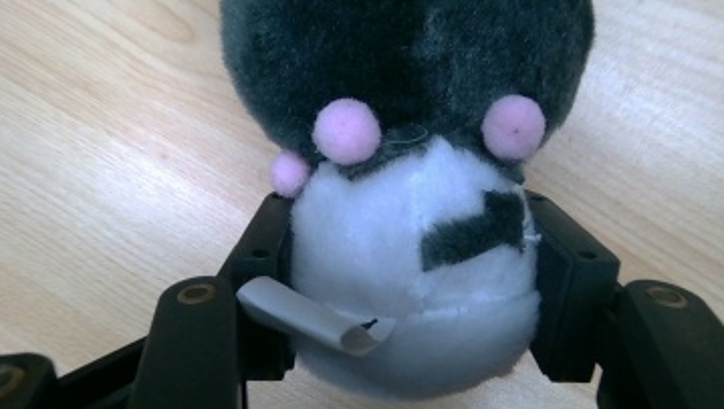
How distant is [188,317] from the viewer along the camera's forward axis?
0.216 feet

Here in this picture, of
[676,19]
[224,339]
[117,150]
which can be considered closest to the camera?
[224,339]

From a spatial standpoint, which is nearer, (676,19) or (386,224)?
(386,224)

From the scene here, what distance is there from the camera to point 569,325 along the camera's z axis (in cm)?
7.6

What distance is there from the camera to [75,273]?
15.8 cm

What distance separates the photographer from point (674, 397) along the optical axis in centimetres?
5.1

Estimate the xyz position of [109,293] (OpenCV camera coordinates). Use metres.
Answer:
(-0.090, 0.032, 0.157)

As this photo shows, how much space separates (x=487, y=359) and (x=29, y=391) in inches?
2.60

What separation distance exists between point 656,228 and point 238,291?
0.128 m

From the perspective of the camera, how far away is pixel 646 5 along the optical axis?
13.2cm

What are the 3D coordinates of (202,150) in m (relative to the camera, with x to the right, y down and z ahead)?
(-0.055, -0.019, 0.151)

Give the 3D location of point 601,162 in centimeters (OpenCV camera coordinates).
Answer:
(7.5, -1.3, 13.6)

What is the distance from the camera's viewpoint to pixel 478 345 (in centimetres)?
7.4

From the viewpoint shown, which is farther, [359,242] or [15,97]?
[15,97]

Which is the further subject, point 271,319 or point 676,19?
point 676,19

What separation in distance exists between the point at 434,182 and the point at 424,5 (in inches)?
1.12

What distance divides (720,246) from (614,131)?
1.88 inches

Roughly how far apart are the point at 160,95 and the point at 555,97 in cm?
13.0

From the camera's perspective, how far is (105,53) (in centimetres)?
15.4

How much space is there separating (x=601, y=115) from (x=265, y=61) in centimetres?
10.9

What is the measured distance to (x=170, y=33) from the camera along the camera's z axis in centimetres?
15.1

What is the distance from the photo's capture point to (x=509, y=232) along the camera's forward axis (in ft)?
0.251

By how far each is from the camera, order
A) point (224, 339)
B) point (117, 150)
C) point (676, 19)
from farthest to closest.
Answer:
point (117, 150)
point (676, 19)
point (224, 339)
